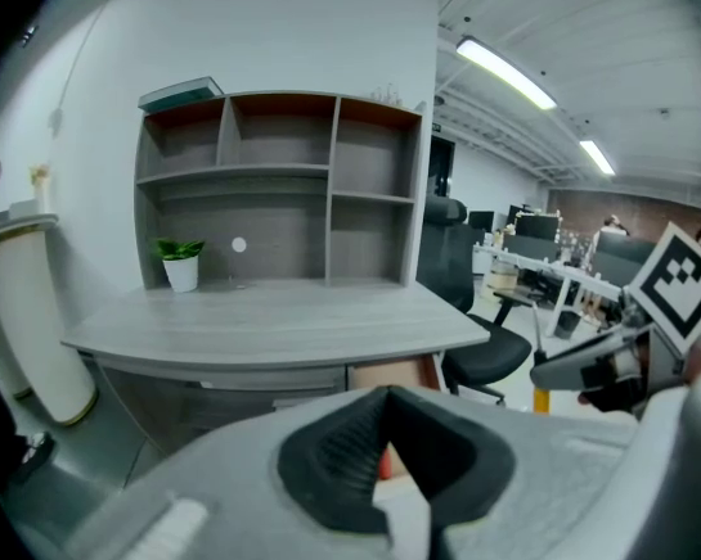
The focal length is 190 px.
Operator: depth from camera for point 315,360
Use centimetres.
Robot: 27.9
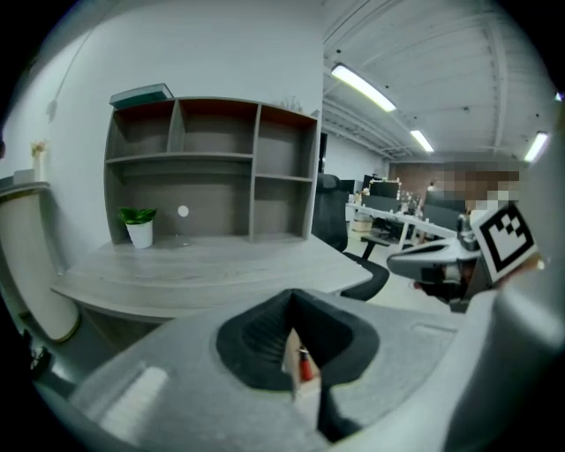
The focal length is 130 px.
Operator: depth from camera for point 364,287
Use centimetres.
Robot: 67.2
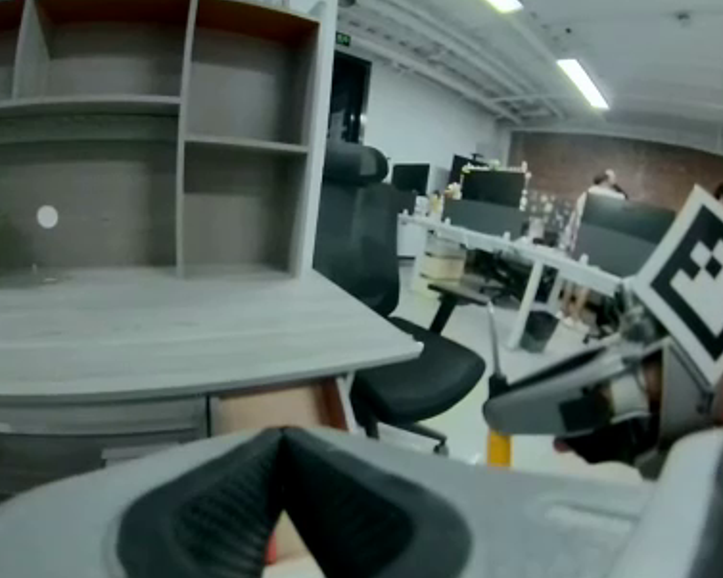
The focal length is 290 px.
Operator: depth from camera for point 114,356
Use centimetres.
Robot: 23.9
